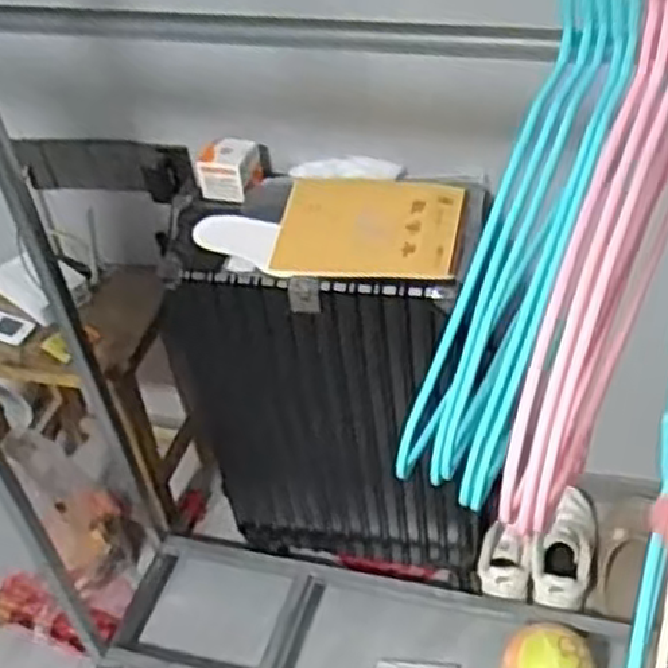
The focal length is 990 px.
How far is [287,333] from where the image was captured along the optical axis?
1.455 m

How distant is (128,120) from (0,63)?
0.219 meters

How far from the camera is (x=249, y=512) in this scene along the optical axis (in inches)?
72.09

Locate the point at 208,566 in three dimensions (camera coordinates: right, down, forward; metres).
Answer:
(-0.253, 0.472, 1.979)

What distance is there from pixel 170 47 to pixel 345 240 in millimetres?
425

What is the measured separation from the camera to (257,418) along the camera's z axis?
1.681 meters

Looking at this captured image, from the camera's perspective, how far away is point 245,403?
165.0 centimetres

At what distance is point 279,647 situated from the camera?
1.693 metres

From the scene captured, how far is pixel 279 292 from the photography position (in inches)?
55.71

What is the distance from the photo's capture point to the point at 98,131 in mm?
1668

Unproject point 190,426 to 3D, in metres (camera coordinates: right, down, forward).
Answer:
(-0.288, 0.190, 1.999)

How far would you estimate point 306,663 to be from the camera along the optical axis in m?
1.750

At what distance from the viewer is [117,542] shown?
1906mm

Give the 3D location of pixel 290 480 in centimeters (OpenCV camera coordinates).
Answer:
(-7.8, 26.5, 176.3)

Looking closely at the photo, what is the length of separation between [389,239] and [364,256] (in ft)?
0.145
